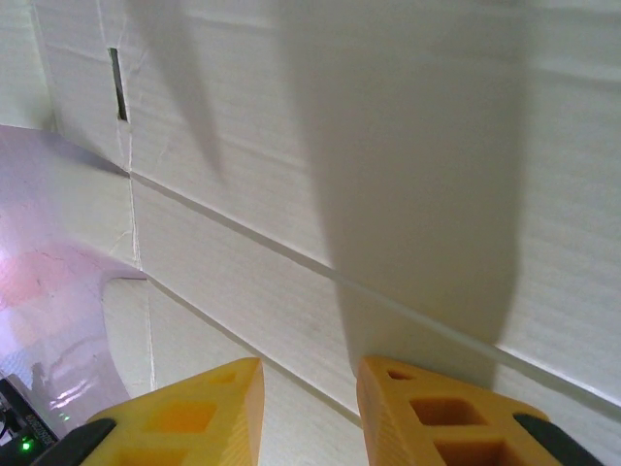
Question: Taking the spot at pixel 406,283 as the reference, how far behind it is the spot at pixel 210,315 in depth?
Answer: ~47 millimeters

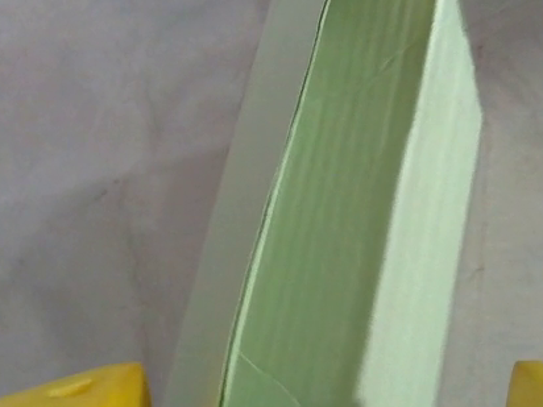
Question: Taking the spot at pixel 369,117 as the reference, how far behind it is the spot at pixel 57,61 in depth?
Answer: ~211 millimeters

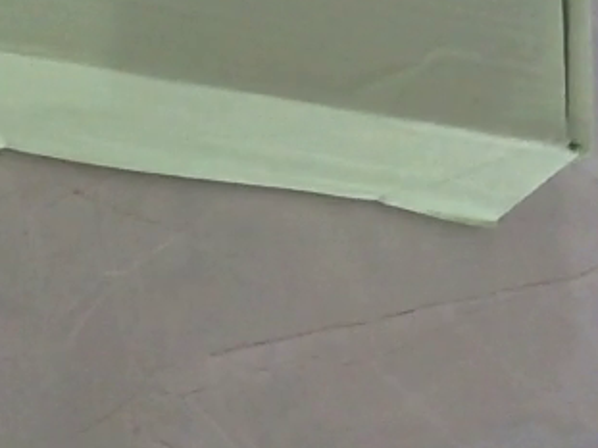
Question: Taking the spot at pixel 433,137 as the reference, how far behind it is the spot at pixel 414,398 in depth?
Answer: ~26 millimeters

